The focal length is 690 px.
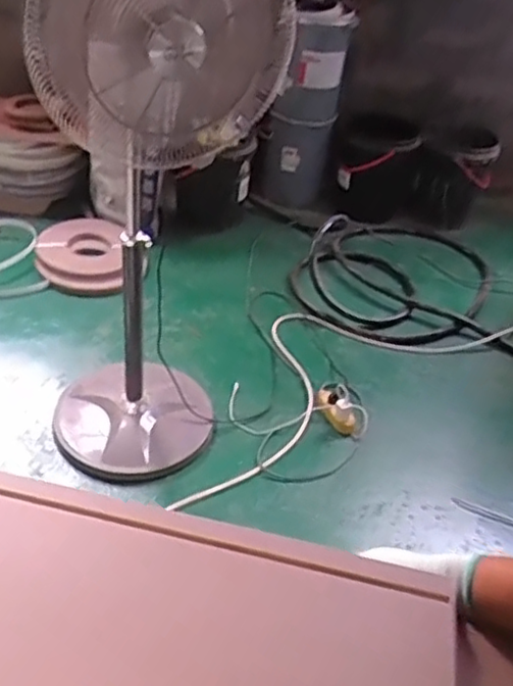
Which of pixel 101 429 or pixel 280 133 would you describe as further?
pixel 280 133

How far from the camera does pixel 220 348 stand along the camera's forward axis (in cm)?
218.5

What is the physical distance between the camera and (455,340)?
2390 mm

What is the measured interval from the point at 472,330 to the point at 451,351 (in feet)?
0.51

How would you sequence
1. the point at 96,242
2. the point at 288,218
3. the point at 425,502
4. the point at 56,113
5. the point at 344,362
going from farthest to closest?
the point at 288,218, the point at 96,242, the point at 344,362, the point at 425,502, the point at 56,113

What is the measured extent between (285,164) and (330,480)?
1.46m

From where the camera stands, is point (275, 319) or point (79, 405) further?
point (275, 319)

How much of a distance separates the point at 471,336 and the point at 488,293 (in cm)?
30.9

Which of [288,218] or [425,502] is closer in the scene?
[425,502]

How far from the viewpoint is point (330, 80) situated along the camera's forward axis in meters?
2.57

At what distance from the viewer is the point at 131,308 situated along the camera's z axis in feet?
5.63

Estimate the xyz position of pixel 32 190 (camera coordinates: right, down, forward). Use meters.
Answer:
(-0.897, -0.610, 2.734)

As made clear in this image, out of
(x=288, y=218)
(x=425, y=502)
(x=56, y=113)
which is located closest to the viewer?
(x=56, y=113)

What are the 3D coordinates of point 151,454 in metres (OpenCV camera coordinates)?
(-0.276, 0.293, 1.816)

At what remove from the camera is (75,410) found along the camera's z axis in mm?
1992

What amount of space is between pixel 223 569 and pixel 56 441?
4.528 ft

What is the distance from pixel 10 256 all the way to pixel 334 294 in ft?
3.96

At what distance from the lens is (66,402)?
198.3 cm

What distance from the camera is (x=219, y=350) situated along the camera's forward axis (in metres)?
2.18

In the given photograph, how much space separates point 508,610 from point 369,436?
1.45 metres

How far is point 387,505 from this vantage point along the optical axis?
1818 millimetres

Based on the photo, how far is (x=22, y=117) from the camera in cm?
269.3

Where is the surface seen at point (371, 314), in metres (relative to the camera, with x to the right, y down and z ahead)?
(0.409, -0.100, 2.467)
